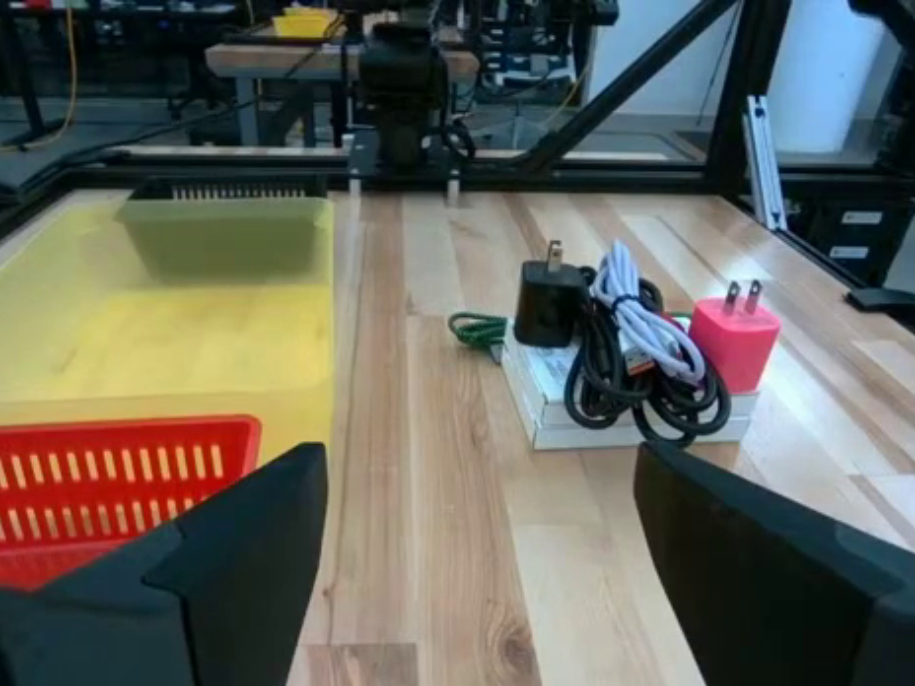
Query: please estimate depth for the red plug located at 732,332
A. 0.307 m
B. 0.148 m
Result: A
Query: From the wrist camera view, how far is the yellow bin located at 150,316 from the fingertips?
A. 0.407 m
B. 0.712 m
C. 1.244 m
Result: A
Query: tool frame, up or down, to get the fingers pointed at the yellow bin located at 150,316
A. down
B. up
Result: A
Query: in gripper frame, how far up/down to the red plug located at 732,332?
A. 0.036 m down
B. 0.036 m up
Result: A
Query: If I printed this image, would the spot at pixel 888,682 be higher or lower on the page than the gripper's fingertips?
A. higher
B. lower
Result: B
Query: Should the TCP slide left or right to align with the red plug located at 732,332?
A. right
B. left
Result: A
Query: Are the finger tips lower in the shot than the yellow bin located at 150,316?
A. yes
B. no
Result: A
